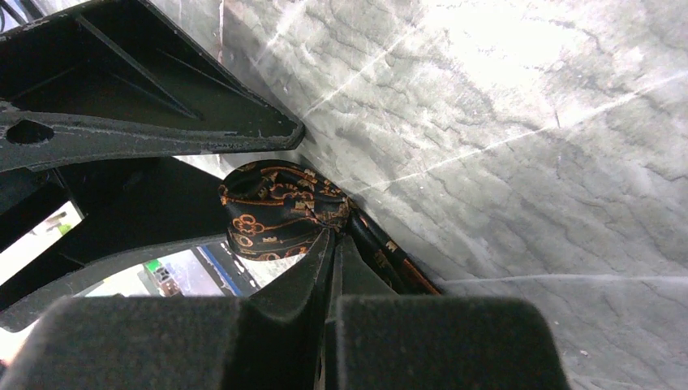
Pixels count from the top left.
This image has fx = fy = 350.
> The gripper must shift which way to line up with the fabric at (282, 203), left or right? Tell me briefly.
Relative to my fingers, the fabric at (282, 203) is on my left.
